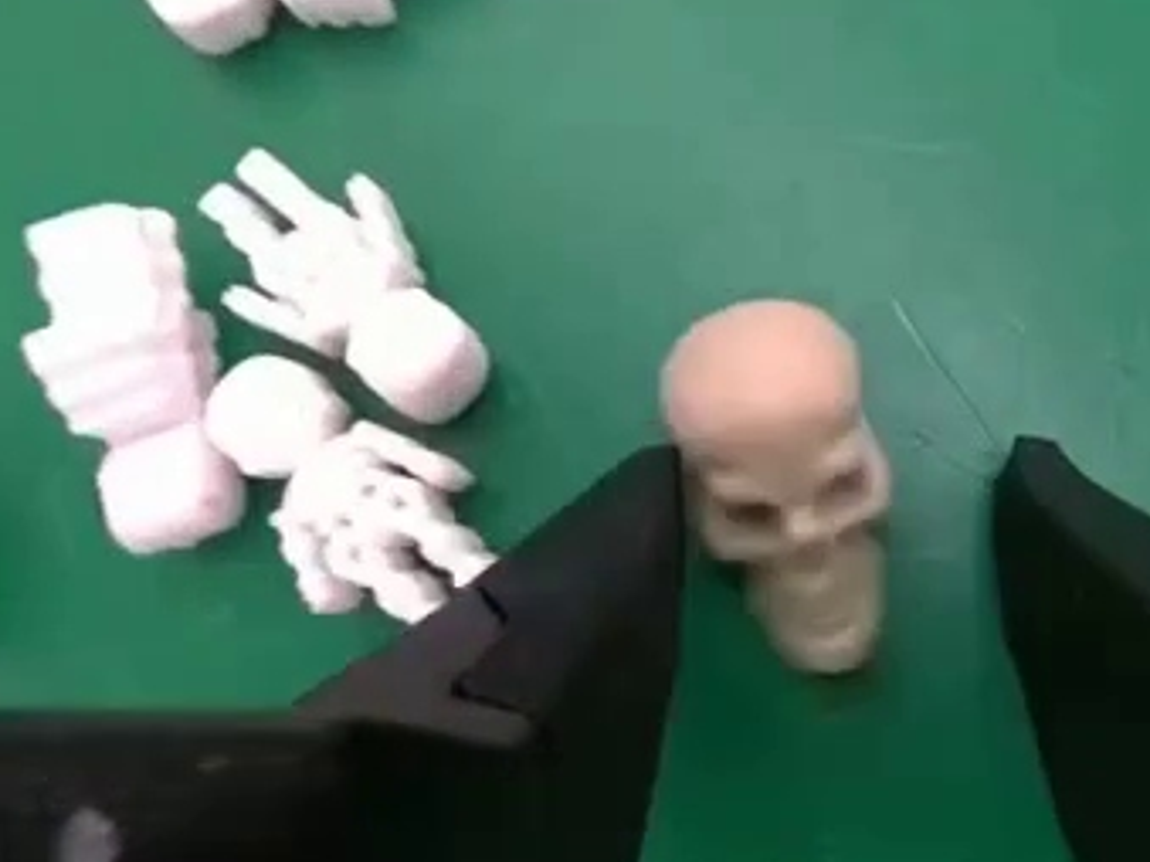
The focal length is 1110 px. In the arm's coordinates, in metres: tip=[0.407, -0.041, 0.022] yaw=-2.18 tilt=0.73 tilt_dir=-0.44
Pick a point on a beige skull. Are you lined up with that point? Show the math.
Beige skull: pixel (778, 473)
Where the gripper would land, going straight down: (838, 494)
Gap right in the image ≈ -0.004 m
Gap up in the image ≈ -0.001 m
Image right, in the arm's axes = (cos(yaw), sin(yaw)) = (cos(-2.18), sin(-2.18)) = (-0.572, -0.820)
Image up, in the arm's axes = (-sin(yaw), cos(yaw)) = (0.820, -0.572)
Move = gap right * image right + gap up * image up = -0.004 * (-0.572, -0.820) + (-0.001) * (0.820, -0.572) = (0.001, 0.004) m
New position = tip + move = (0.407, -0.041) + (0.001, 0.004) = (0.408, -0.037) m
Distance to move = sqrt(0.001^2 + 0.004^2) = 0.004 m
Lined up (within 0.02 m)? 0.004 < 0.02, so yes
